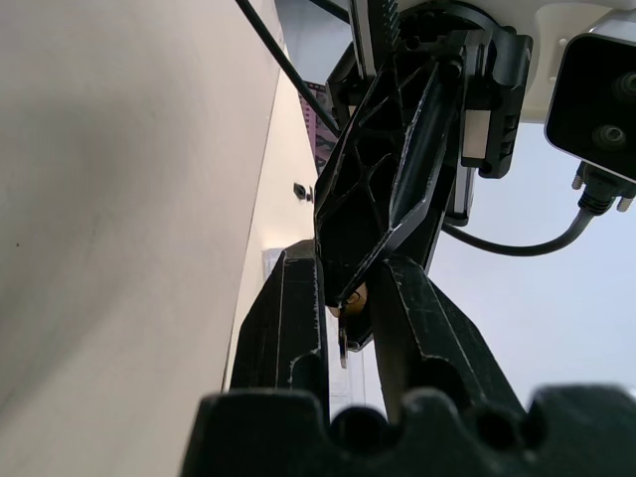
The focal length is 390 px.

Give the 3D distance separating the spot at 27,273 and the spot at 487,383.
0.170 m
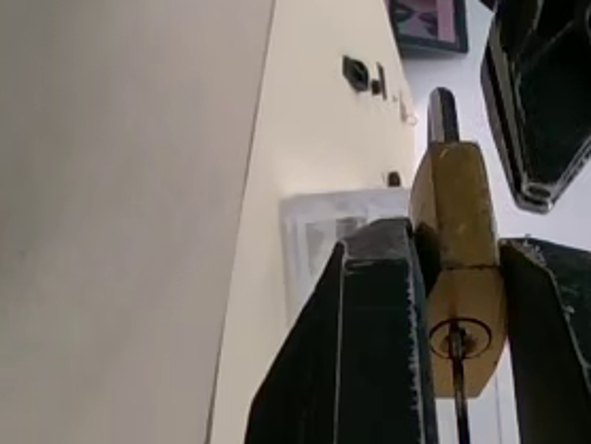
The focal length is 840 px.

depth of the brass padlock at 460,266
0.095 m
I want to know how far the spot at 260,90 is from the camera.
0.440 m
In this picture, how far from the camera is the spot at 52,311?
0.245 m
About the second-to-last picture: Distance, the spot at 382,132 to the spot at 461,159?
0.054 m
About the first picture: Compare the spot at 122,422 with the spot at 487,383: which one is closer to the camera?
The spot at 487,383
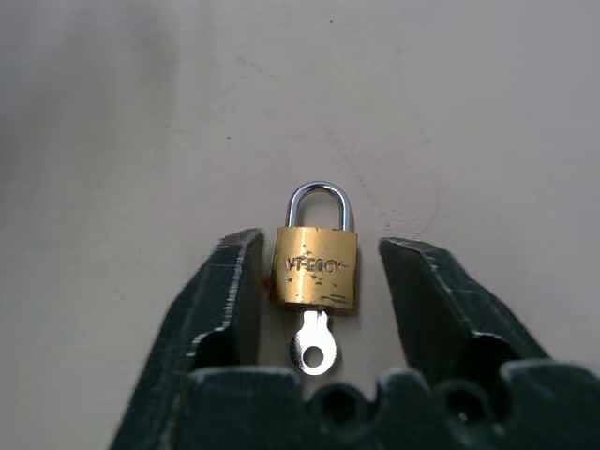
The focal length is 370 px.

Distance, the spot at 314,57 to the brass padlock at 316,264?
0.083 m
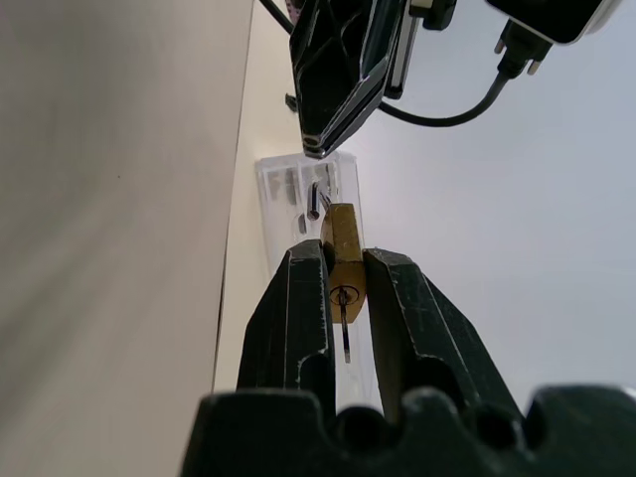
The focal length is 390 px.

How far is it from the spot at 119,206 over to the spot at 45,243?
0.056 m
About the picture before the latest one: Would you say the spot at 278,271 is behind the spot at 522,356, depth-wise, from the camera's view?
Yes
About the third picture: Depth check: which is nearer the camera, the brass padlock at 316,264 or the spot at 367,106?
The brass padlock at 316,264
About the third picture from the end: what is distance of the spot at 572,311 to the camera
0.074 m
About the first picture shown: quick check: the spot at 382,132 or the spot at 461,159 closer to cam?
The spot at 382,132
